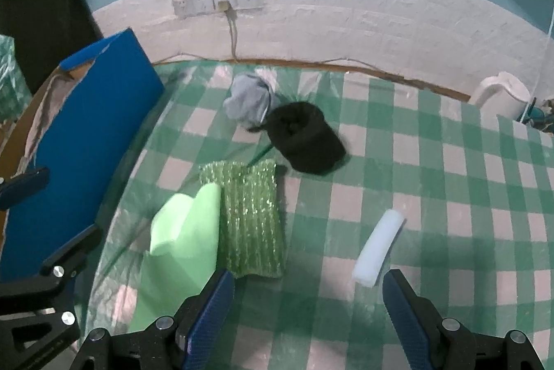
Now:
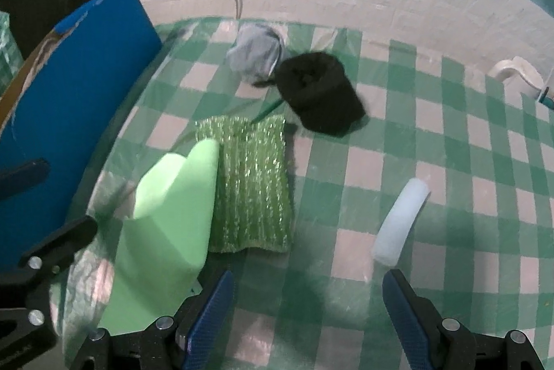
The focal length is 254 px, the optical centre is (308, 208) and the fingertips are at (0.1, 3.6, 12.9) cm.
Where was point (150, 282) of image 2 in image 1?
[167, 304]
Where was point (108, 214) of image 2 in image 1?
[126, 246]
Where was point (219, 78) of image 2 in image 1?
[217, 124]
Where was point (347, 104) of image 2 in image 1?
[328, 148]
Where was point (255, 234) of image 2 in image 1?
[254, 263]
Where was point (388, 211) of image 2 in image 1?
[367, 240]
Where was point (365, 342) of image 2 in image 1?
[349, 352]
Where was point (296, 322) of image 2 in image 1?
[290, 336]
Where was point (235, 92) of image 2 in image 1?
[232, 137]
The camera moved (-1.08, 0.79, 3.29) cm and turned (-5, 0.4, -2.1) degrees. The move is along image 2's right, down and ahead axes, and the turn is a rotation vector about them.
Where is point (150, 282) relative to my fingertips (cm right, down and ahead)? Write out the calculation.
Match in image 1: (167, 304)
Lens distortion: significant, but it mostly cancels in the depth
Corrected for the turn = (167, 304) rotated by (5, -0.4, 2.1) degrees = (166, 275)
Shift in x = 166 − 150 = 16 px
Pixels from centre = 166 − 308 = -142 px
Depth = (focal length × move right − pixels from centre × move ahead) / shift = (254 × (-1.08) − (-142) × 3.29) / 16 = (-274.32 − (-467.18)) / 16 = 192.86 / 16 = 12.1 cm
Right of the camera ≈ -9.1 cm
Down from the camera ≈ 4.3 cm
From the fingertips = (right, down, depth) − fingertips = (-9.1, 4.3, 12.1) − (0.1, 3.6, 12.9) = (-9.2, 0.7, -0.8) cm
Between the fingers? no
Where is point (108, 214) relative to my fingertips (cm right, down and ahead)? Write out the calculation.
Match in image 1: (126, 246)
Lens distortion: too large to triangulate
Depth ≈ 16.0 cm
Right of the camera ≈ -16.2 cm
Down from the camera ≈ 0.5 cm
From the fingertips = (right, down, depth) − fingertips = (-16.2, 0.5, 16.0) − (0.1, 3.6, 12.9) = (-16.3, -3.1, 3.1) cm
Between the fingers? no
